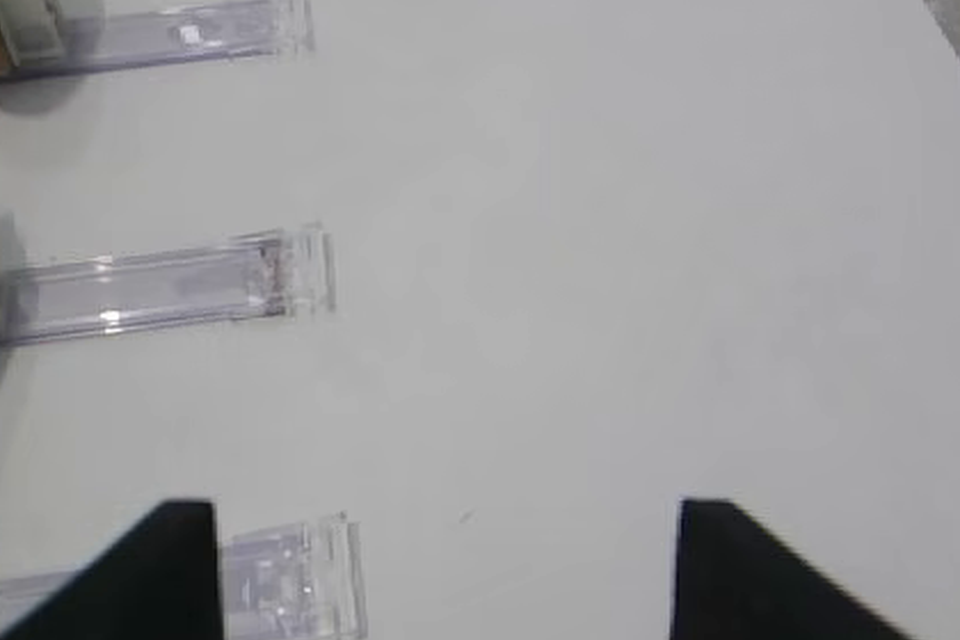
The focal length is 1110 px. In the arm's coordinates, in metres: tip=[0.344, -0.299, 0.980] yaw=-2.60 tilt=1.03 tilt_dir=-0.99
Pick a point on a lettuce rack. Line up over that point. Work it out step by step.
Lettuce rack: pixel (282, 581)
Going straight down, the gripper lands: below the image
Gap right in the image ≈ -0.061 m
Gap up in the image ≈ 0.094 m
Image right, in the arm's axes = (cos(yaw), sin(yaw)) = (cos(-2.60), sin(-2.60)) = (-0.857, -0.516)
Image up, in the arm's axes = (-sin(yaw), cos(yaw)) = (0.516, -0.857)
Move = gap right × image right + gap up × image up = -0.061 × (-0.857, -0.516) + 0.094 × (0.516, -0.857) = (0.101, -0.049) m
Goal = tip + move = (0.344, -0.299) + (0.101, -0.049) = (0.445, -0.348) m
Distance to move = √(0.101² + (-0.049)²) = 0.112 m
Already lined up (within 0.02 m)? 0.112 ≥ 0.02, so no
